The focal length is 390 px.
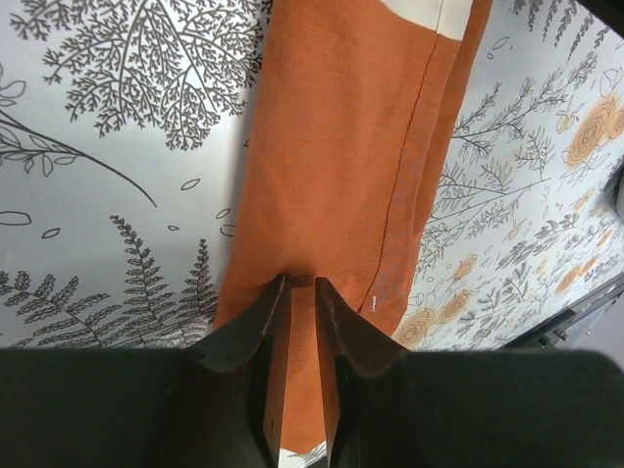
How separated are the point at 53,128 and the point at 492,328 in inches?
14.26

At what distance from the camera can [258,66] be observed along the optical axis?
104 millimetres

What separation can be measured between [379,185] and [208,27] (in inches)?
3.06

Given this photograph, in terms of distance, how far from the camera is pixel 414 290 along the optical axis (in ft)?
0.74

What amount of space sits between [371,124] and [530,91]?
10.7 centimetres

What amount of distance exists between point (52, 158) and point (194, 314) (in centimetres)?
7.1

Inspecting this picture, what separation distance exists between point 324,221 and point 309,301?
0.04 m

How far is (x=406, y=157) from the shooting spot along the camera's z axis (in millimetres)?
141

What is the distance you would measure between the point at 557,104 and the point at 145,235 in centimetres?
21.2

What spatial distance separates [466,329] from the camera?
311 mm

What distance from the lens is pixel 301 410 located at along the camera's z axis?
0.652ft

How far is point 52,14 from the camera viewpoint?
0.07 meters

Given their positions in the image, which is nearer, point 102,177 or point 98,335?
point 102,177

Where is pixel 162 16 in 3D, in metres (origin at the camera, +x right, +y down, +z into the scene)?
(-0.034, -0.049, 0.085)

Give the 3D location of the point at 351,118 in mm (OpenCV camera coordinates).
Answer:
(12, -35, 119)

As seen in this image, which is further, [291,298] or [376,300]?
[376,300]

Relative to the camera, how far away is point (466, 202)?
20.4cm

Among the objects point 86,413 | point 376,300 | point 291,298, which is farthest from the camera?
point 376,300

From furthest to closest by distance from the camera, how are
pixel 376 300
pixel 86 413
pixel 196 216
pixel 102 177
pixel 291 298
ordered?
pixel 376 300, pixel 291 298, pixel 196 216, pixel 102 177, pixel 86 413

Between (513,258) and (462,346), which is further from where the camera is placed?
(462,346)

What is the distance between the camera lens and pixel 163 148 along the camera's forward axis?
10.1cm

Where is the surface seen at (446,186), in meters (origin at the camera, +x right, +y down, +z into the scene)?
(0.065, -0.023, 0.186)

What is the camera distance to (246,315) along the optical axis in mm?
100
